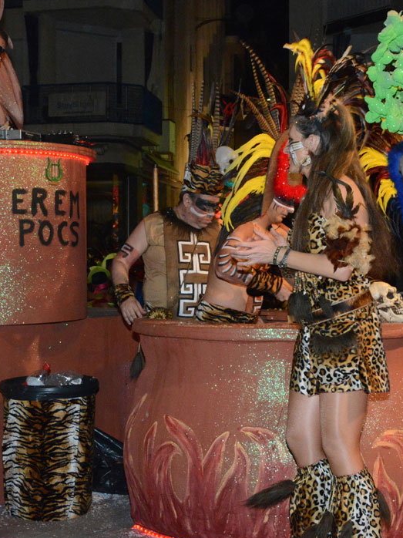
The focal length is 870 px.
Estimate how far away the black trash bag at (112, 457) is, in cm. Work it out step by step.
Opposite edges: (104, 432), (104, 493)
Actual span ≈ 35.1 cm
Apparent span = 493 − 432 = 61 px
Distance = focal length × actual span / apparent span = 870 × 35.1 / 61 = 500.6 cm
